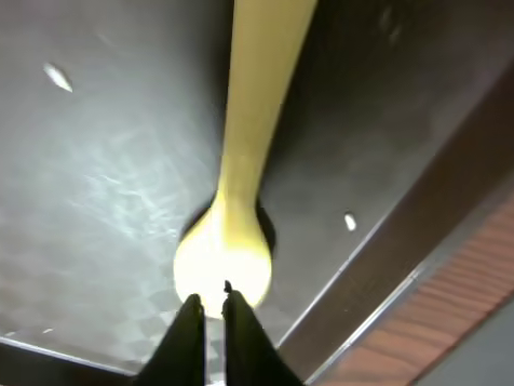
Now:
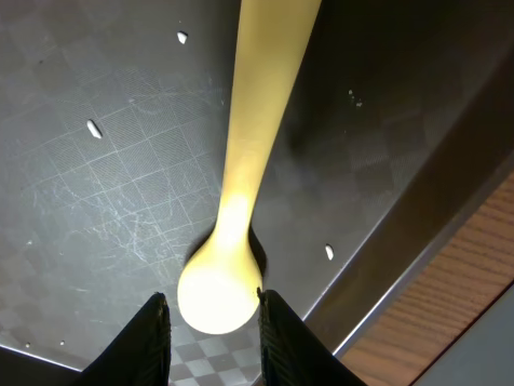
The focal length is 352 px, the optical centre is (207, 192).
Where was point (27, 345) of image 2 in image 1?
[9, 333]
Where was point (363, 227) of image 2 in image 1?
[391, 191]
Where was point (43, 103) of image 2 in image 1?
out of view
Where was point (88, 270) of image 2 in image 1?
[69, 250]
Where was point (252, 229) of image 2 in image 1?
[258, 197]
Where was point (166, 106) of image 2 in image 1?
[149, 44]
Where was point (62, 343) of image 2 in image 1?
[48, 330]
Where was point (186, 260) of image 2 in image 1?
[181, 234]
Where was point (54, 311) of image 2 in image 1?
[36, 296]
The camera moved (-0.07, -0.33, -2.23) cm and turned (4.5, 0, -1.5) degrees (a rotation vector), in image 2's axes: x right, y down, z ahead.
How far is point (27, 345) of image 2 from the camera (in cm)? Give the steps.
Match in image 1: (9, 333)
Lens distortion: small
With the camera's turn undone = (9, 333) rotated by (-4.5, 0, 1.5) degrees = (-2, 361)
Parallax in x = -2 - 27 = -29 px
Pixels from centre = -2 - 207 = -209 px
Depth = (focal length * move right - pixels from centre * move ahead) / parallax = (352 * (-0.07) - (-209) * (-2.23)) / (-29) = (-24.64 - 466.07) / (-29) = -490.71 / (-29) = 16.9 cm
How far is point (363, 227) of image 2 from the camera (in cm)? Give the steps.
Match in image 1: (391, 191)
Lens distortion: small
With the camera's turn undone = (391, 191) rotated by (-4.5, 0, 1.5) degrees = (391, 224)
Parallax in x = 391 - 363 = 28 px
Pixels from centre = 391 - 207 = 184 px
Depth = (focal length * move right - pixels from centre * move ahead) / parallax = (352 * (-0.07) - 184 * (-2.23)) / 28 = (-24.64 - (-410.32)) / 28 = 385.68 / 28 = 13.8 cm
